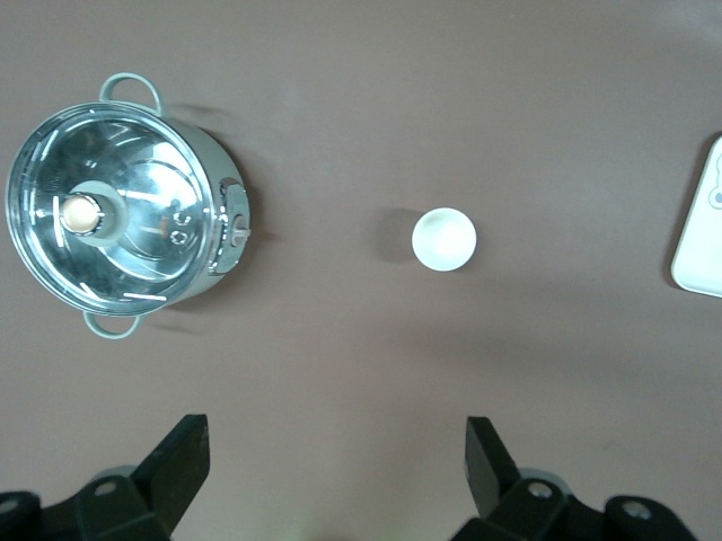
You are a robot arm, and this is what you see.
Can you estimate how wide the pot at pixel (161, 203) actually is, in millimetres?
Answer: I'd say 262 millimetres.
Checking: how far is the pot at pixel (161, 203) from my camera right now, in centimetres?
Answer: The depth is 57.2 centimetres.
